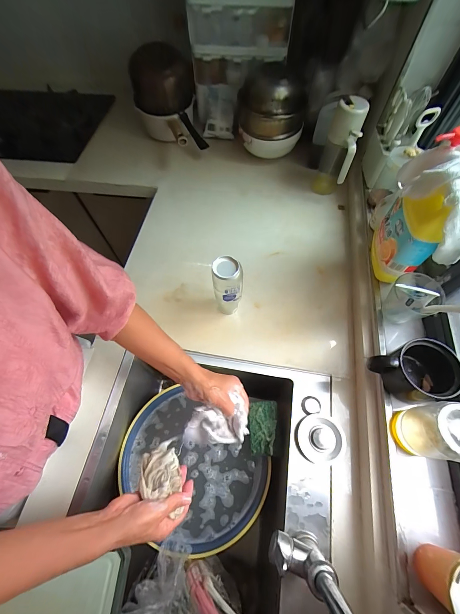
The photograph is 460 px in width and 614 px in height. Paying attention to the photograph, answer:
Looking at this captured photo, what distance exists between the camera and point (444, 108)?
0.563 meters

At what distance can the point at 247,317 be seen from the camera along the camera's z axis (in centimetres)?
62.8

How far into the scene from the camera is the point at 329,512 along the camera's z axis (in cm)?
45.5

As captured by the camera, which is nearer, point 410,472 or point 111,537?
point 111,537

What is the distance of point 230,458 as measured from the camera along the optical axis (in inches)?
23.11

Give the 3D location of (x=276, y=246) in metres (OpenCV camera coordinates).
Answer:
(0.125, -0.164, 0.710)

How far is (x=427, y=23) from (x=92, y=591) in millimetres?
1147

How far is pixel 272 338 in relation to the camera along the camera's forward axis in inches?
23.82

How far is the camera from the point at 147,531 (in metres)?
0.357

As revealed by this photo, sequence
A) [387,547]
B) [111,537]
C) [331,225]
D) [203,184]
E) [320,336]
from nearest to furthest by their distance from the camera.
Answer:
1. [111,537]
2. [387,547]
3. [320,336]
4. [331,225]
5. [203,184]

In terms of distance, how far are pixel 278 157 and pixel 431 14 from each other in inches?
16.77

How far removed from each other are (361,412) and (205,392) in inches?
12.90

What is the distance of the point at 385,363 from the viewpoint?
1.443 feet

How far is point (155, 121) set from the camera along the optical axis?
0.877 m

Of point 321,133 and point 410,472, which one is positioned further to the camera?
point 321,133

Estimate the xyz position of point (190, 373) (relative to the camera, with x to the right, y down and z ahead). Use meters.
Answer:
(-0.066, 0.112, 0.441)

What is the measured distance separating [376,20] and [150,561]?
1.254m

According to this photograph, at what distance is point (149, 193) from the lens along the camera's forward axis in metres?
0.857

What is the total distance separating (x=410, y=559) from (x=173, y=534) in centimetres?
40.4

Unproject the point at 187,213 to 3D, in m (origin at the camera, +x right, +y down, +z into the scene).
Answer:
(-0.129, -0.278, 0.785)

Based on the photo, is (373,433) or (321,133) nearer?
(373,433)

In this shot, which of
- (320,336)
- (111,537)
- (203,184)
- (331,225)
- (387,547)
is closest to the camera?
(111,537)

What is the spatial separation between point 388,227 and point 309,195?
34.5 cm
